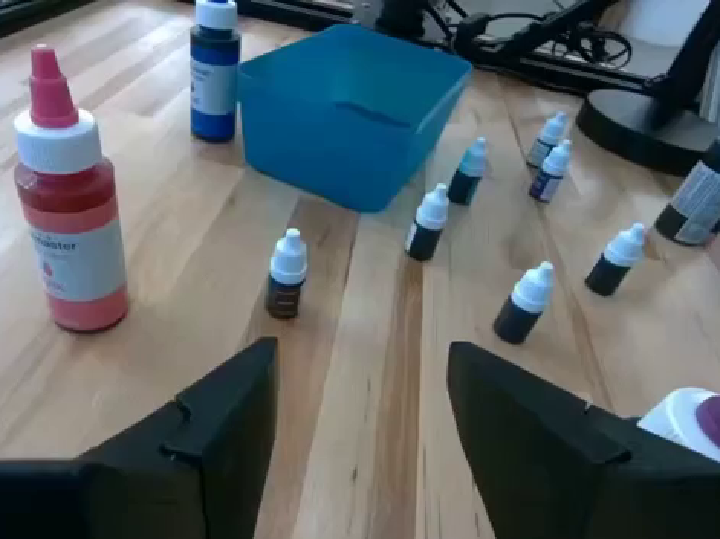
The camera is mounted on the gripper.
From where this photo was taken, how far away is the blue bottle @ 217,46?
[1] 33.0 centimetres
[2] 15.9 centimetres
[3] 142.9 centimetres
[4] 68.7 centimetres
1
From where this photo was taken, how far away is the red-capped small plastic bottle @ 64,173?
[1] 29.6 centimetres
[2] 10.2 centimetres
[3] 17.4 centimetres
3
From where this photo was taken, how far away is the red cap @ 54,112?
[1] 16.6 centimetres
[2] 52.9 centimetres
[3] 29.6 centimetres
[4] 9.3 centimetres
1
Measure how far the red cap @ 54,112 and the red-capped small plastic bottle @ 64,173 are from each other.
2.1 centimetres
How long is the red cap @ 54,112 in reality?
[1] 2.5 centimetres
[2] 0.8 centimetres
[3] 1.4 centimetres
1
